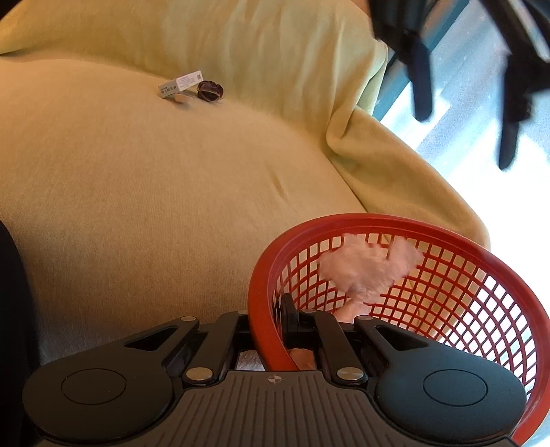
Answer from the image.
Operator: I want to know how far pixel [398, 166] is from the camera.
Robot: About 429 millimeters.
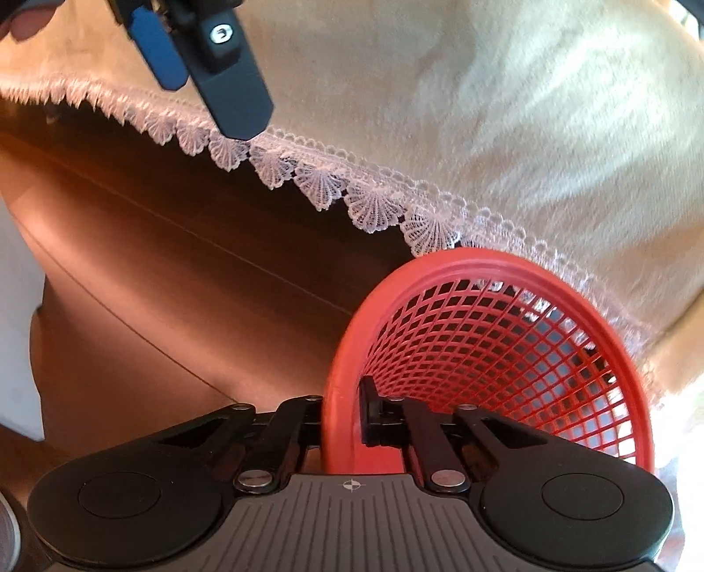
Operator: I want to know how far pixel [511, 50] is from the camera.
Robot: About 137 millimeters.
